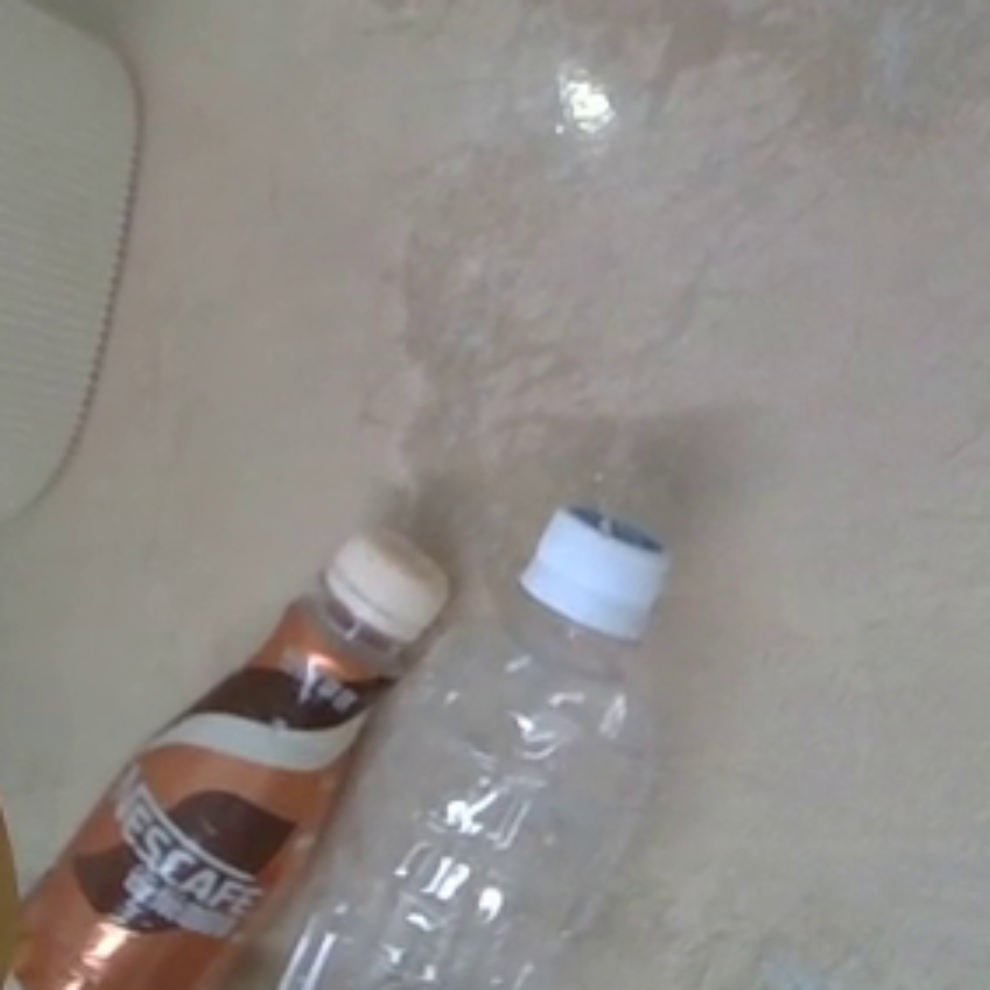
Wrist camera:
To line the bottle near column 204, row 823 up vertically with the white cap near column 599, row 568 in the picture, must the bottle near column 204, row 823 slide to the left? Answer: no
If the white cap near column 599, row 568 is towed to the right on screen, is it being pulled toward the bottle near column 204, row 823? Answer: no
